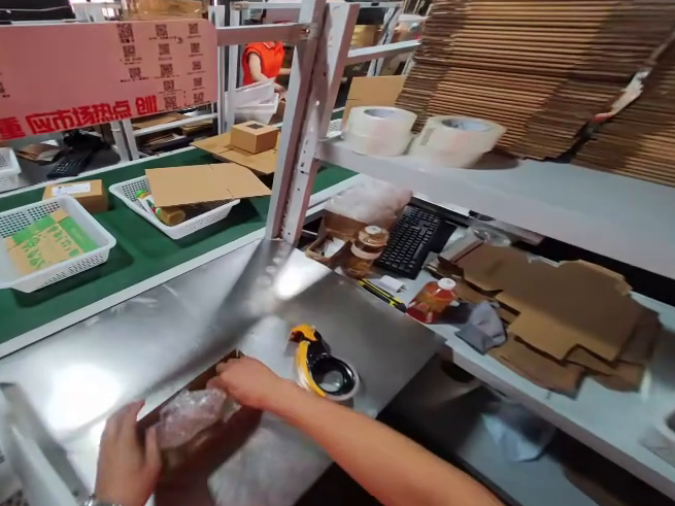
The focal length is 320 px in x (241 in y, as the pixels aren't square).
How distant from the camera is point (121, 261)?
2.989 ft

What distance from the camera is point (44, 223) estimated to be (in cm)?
86.7

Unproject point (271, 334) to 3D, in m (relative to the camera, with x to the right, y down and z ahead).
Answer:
(-0.165, 0.261, 0.853)

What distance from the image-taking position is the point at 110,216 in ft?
3.480

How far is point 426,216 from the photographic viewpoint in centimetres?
146.9

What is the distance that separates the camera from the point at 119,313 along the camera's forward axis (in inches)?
30.03

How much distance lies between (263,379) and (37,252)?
0.855m

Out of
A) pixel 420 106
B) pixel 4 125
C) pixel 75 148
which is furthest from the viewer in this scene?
pixel 75 148

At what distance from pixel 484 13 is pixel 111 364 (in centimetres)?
122.2

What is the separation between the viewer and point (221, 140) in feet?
4.926

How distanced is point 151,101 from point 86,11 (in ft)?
3.412

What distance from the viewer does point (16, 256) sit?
0.758 meters

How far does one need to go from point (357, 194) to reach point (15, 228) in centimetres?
117.8

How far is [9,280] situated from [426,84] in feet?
3.873

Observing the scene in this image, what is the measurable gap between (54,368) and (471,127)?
1124 mm

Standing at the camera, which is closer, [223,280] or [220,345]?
[220,345]

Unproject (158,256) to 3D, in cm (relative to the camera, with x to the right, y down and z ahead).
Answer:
(-56.8, 3.4, 97.3)

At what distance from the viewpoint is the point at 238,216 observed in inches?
45.02

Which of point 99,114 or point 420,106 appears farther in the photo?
point 420,106

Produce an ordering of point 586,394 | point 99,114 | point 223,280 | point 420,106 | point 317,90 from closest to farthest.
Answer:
point 99,114 < point 317,90 < point 420,106 < point 223,280 < point 586,394

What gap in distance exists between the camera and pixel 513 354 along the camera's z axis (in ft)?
3.467

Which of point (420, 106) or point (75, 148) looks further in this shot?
point (75, 148)

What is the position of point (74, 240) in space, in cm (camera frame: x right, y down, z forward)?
(-79.4, -2.8, 82.7)
